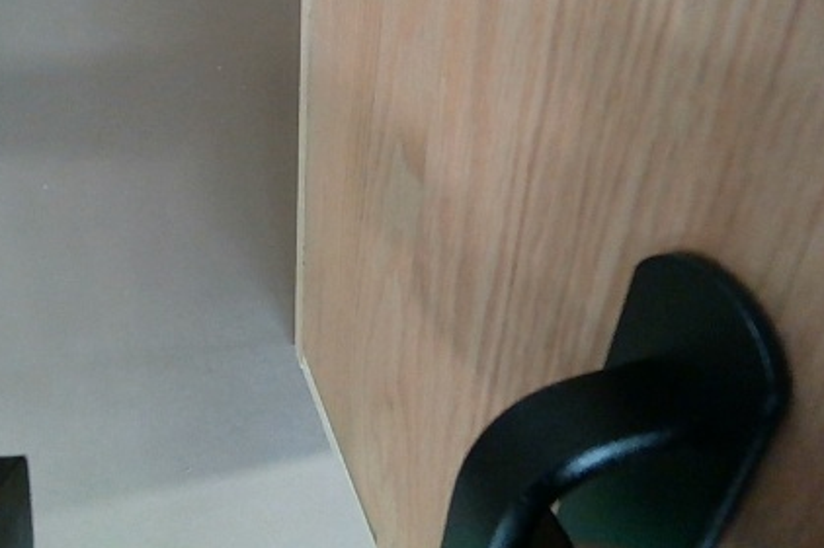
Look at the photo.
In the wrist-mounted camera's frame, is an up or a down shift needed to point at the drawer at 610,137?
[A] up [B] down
A
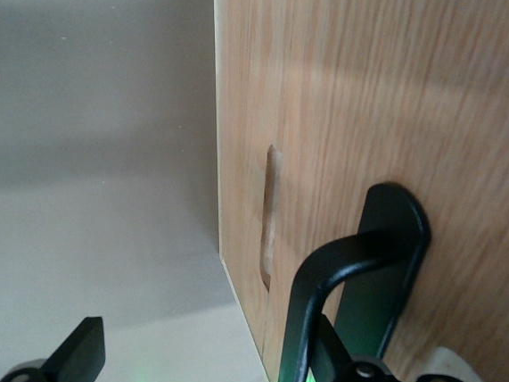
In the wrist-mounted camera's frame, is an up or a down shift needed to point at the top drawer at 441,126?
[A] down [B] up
B
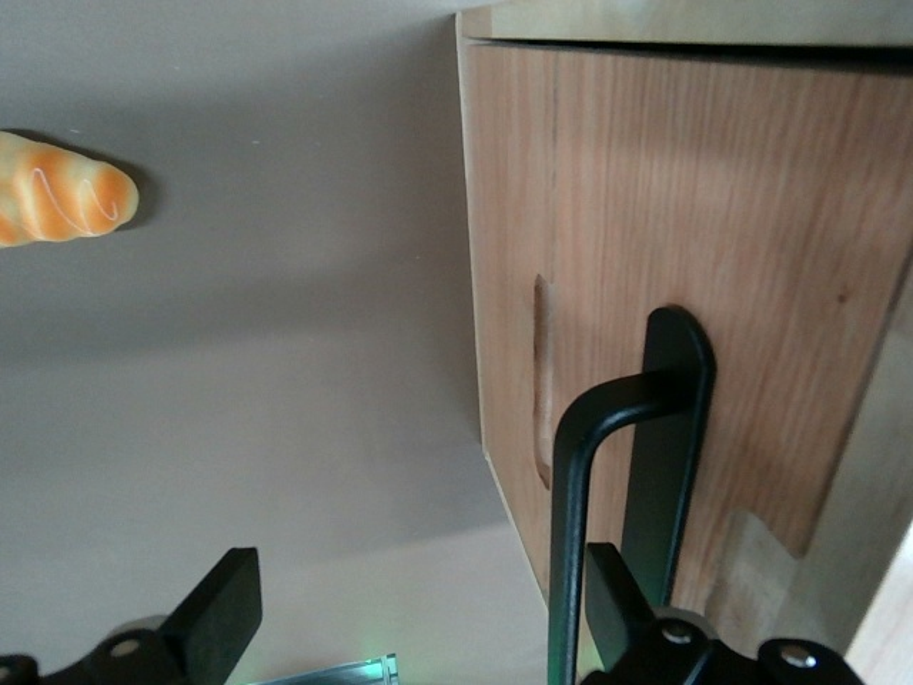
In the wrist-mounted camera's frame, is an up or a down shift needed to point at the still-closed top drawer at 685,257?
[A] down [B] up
B
